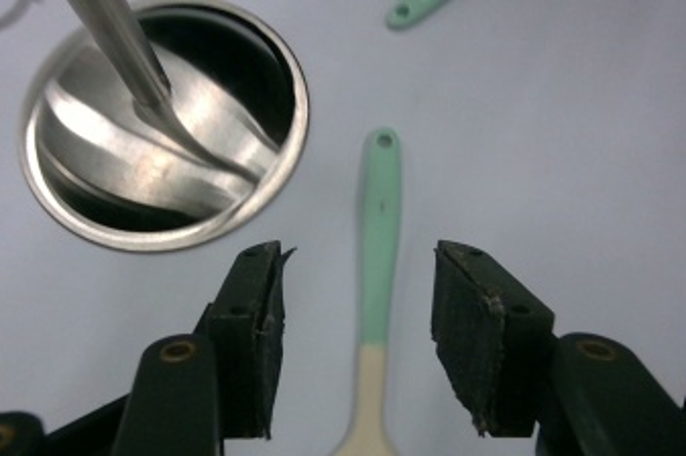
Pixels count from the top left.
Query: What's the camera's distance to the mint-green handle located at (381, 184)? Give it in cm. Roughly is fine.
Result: Approximately 21 centimetres.
